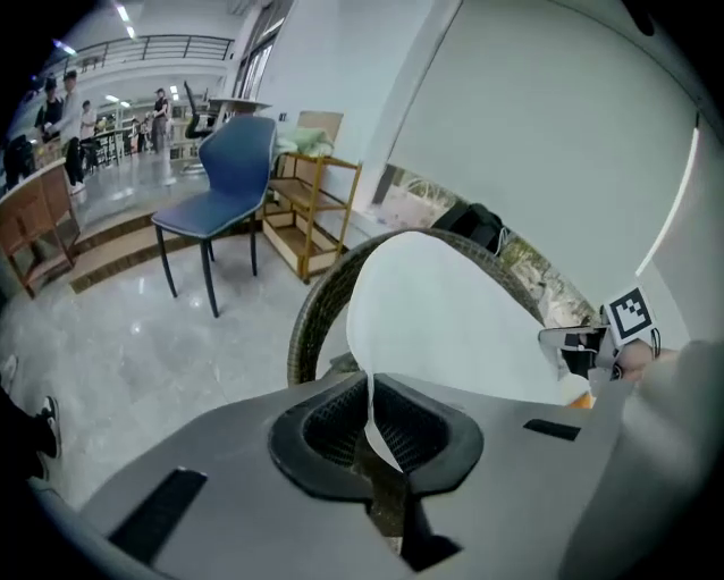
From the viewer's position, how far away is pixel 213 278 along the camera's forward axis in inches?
30.98

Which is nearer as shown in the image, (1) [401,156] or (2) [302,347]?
(2) [302,347]

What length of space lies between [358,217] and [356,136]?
533mm

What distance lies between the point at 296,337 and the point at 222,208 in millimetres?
701

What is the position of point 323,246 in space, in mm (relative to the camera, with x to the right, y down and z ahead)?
(-260, -295, 1137)

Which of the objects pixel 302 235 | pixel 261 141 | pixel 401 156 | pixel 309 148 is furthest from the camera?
pixel 302 235

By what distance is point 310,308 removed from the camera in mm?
221

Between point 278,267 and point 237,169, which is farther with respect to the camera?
point 278,267

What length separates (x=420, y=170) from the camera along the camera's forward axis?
0.903 metres

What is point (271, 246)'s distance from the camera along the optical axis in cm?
112.1

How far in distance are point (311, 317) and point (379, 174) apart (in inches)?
47.31

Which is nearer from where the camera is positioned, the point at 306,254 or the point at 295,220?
the point at 306,254

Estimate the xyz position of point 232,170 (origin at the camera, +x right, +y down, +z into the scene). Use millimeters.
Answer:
(-585, -532, 566)

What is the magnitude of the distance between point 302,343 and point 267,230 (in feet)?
3.910

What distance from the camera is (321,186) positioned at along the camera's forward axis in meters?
1.195

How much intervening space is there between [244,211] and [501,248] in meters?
1.130

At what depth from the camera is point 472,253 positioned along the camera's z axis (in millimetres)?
317

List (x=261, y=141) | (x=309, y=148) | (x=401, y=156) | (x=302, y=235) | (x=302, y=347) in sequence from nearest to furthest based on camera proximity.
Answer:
(x=302, y=347)
(x=261, y=141)
(x=309, y=148)
(x=401, y=156)
(x=302, y=235)

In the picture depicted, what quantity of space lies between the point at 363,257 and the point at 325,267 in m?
0.818

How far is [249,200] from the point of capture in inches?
25.21

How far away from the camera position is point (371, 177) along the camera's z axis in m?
1.041

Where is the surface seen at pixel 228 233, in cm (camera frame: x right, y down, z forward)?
(-101.4, -42.8, 108.0)

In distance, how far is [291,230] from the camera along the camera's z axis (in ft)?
4.176
